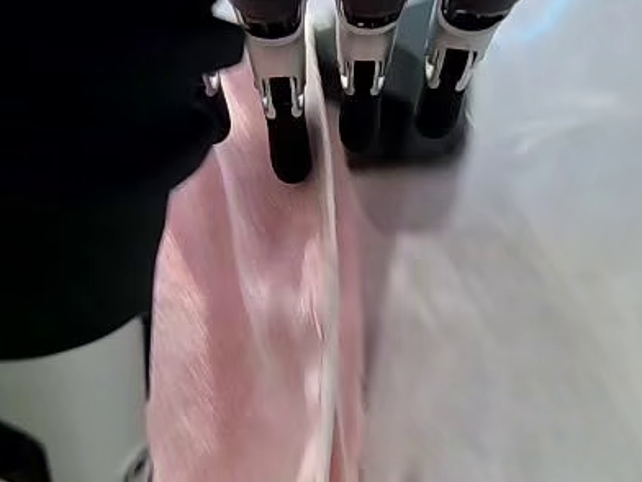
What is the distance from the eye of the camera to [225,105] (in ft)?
0.63

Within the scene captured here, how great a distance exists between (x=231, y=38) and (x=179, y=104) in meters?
0.01

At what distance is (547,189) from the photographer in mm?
216

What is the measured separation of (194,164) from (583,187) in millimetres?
186

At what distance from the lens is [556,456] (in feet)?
0.65

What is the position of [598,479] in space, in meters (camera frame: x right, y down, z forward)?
(0.105, 0.090, 0.193)

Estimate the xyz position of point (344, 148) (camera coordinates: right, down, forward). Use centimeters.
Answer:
(0.9, -3.8, 20.9)

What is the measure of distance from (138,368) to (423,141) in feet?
0.55

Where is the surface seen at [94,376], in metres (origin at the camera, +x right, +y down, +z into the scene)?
(-0.031, 0.019, 0.071)

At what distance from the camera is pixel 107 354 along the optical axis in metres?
0.07

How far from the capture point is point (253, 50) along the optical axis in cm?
14.1

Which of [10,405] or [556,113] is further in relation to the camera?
[556,113]

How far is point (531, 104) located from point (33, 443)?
21.7cm

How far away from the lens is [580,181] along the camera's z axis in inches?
8.22

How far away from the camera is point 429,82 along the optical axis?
164 millimetres

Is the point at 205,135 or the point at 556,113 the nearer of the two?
the point at 205,135

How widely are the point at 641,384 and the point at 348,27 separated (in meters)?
0.16

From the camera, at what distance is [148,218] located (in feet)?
0.21

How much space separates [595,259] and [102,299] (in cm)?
19.3

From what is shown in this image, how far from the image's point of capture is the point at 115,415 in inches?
3.03
